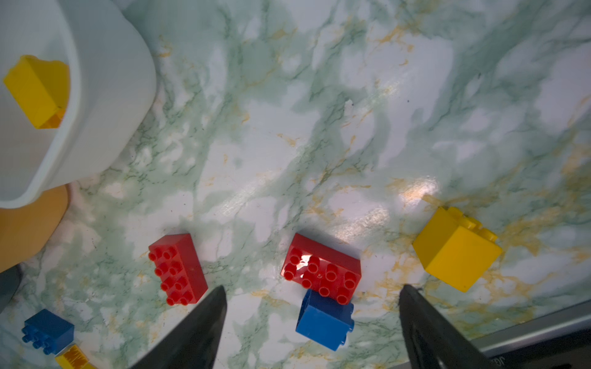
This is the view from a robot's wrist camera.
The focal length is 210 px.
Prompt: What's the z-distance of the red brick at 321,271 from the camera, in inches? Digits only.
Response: 6.8

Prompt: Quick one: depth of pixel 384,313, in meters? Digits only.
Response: 0.195

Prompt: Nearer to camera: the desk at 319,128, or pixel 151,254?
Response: desk at 319,128

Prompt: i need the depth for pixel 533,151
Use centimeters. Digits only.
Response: 14.3

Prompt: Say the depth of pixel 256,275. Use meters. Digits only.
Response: 0.207

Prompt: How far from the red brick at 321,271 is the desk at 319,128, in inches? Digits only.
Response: 4.4

